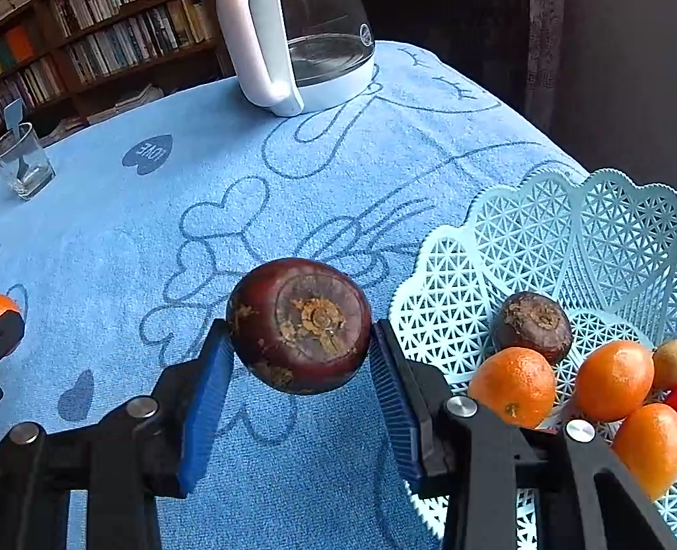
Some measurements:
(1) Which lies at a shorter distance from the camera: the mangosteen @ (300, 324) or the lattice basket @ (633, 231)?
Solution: mangosteen
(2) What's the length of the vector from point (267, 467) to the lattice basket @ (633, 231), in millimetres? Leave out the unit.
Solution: 234
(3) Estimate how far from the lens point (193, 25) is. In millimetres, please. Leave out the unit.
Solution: 1374
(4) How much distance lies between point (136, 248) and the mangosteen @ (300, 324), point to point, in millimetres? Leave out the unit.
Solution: 237
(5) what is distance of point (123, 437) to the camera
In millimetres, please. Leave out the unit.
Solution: 65
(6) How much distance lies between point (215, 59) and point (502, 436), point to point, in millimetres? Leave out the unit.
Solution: 1840
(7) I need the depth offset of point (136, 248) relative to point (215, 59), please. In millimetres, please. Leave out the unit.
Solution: -1241
